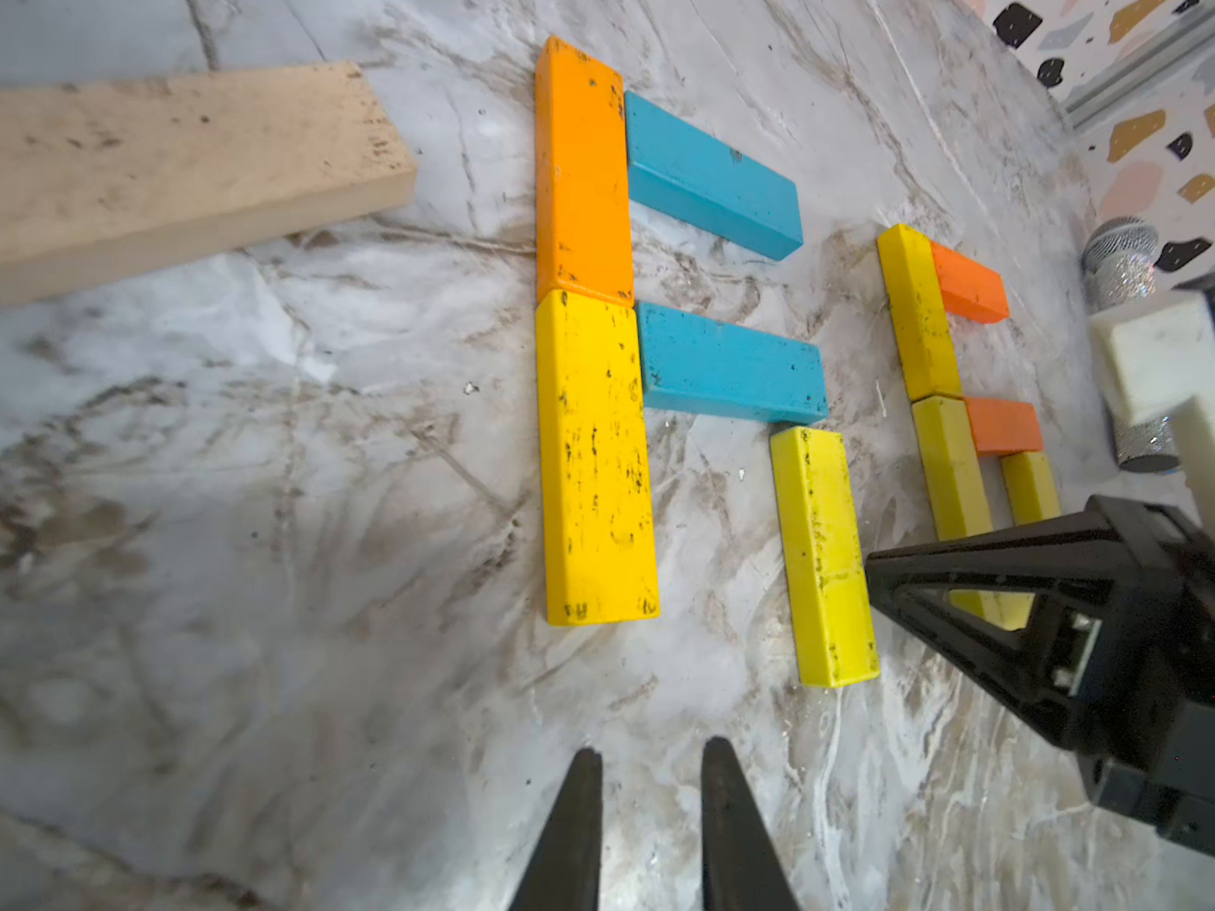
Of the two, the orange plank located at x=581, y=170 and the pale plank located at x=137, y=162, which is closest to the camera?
The pale plank

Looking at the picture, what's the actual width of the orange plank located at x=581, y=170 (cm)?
3.1 centimeters

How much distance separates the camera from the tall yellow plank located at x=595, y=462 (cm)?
14.7 centimeters

